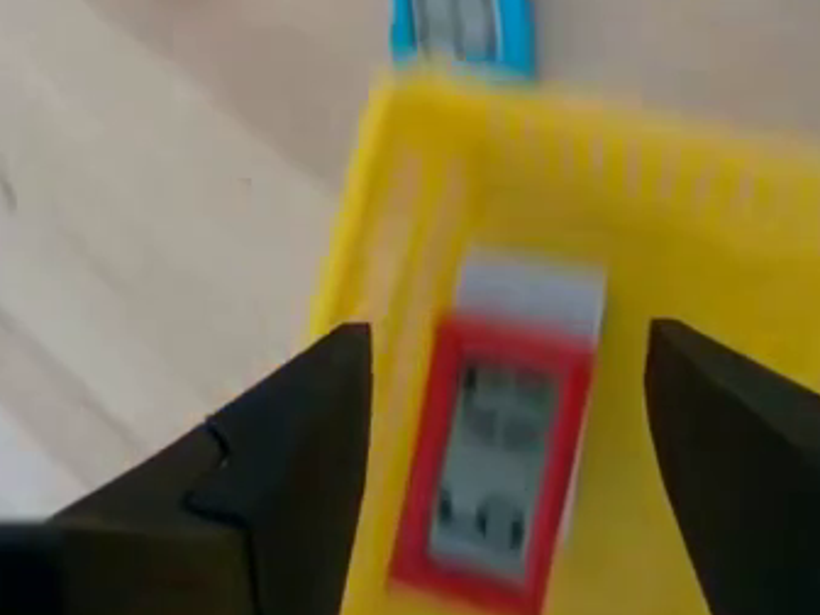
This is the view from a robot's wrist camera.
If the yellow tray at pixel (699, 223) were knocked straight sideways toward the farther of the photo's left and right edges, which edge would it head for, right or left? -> left
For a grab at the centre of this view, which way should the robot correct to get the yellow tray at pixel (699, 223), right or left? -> right
